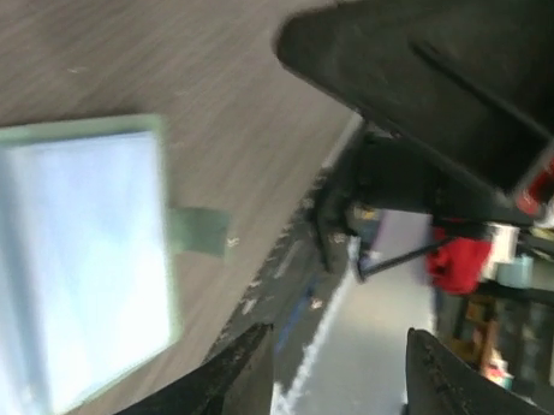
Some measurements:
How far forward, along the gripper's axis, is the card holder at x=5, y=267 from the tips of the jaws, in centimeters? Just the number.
2.3
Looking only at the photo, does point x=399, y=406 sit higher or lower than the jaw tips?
Lower.
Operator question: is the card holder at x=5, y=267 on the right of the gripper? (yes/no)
No.
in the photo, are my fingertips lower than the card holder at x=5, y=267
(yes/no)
Yes.
